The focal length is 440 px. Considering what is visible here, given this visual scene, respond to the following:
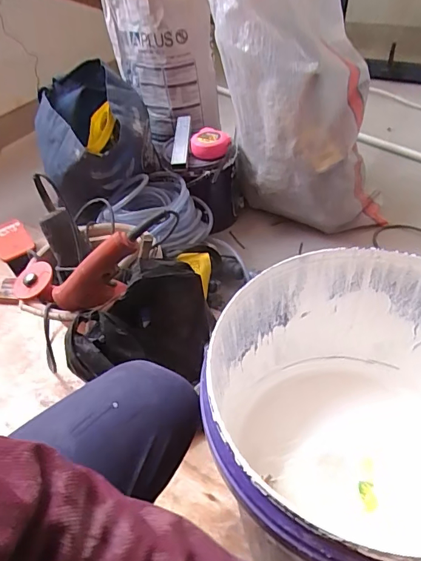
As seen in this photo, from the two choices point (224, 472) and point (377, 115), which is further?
point (377, 115)

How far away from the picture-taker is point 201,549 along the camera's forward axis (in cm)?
30.1

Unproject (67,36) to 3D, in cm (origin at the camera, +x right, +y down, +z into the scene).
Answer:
(-33.4, -57.2, 102.5)

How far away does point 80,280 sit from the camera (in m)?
0.700

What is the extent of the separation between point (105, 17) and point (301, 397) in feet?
3.074

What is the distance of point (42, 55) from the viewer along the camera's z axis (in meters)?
1.077

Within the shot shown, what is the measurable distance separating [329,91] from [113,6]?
0.496 m

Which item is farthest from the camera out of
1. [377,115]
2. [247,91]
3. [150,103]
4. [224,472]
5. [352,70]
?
[377,115]

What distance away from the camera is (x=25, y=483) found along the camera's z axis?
10.16 inches

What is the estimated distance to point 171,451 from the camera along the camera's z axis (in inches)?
17.03

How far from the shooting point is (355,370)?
0.605 m

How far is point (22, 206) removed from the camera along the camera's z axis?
1218 mm

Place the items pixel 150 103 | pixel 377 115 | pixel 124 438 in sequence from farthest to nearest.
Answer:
pixel 377 115 → pixel 150 103 → pixel 124 438

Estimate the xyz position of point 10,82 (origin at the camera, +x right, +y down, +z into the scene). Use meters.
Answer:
(-0.545, -0.540, 1.194)

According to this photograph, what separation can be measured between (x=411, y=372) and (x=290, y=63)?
58.5cm

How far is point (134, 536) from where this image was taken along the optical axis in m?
0.275

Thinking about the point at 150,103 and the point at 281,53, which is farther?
the point at 150,103

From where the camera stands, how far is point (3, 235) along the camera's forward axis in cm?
103.5

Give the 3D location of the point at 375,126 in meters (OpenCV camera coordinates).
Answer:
(0.521, -0.485, 1.385)

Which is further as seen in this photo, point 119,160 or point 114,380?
point 119,160

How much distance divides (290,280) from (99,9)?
0.913m

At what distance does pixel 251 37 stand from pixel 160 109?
0.331 meters

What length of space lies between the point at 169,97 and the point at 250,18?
1.112 feet
